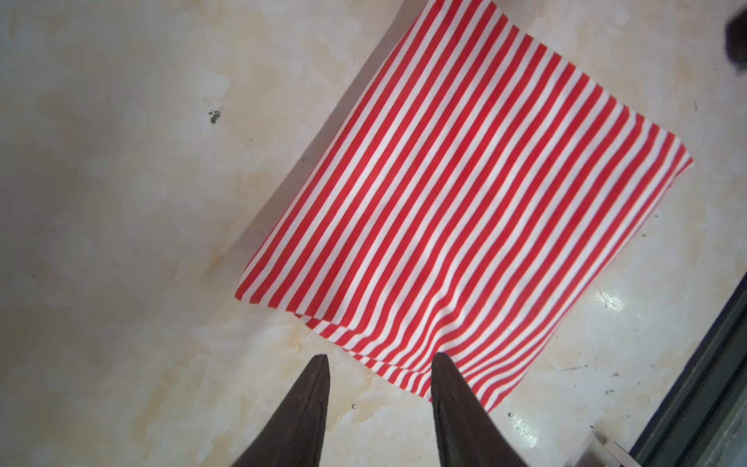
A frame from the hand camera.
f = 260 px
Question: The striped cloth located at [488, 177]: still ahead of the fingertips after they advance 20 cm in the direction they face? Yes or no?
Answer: no

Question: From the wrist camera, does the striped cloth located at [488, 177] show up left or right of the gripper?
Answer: right

